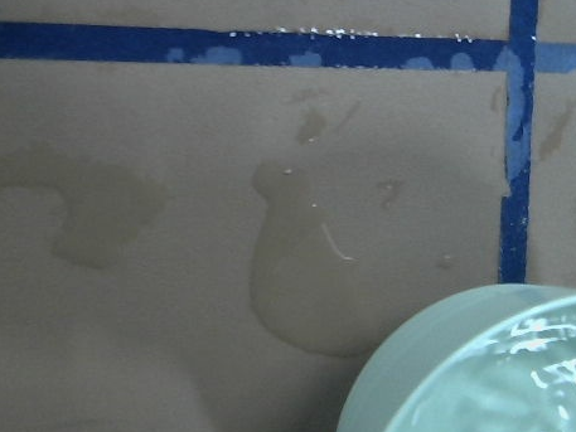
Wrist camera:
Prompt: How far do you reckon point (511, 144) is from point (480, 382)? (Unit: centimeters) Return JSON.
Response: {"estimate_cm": 7.7}

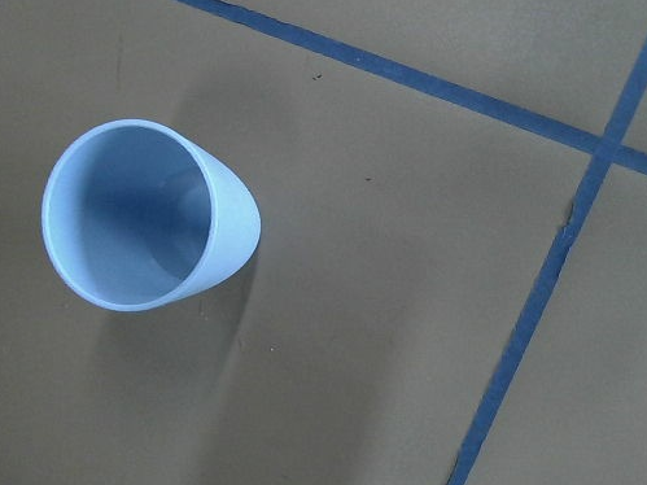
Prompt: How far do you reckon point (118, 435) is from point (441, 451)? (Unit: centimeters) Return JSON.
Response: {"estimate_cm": 19.0}

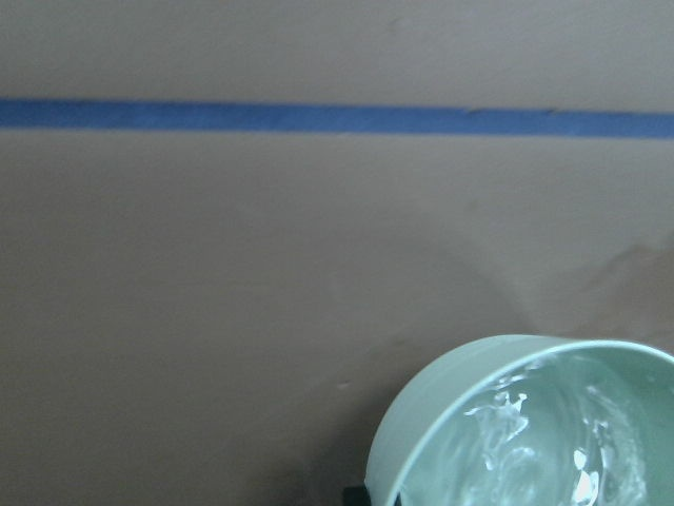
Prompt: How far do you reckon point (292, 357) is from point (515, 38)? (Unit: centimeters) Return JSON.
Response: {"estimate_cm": 14.7}

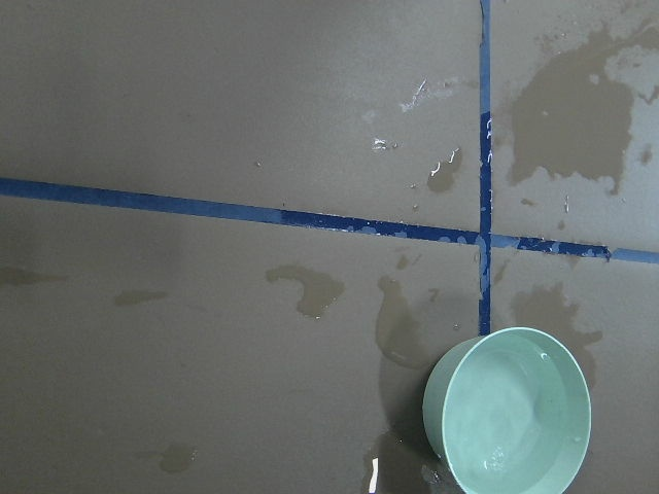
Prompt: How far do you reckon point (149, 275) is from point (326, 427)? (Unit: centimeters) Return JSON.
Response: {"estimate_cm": 14.9}

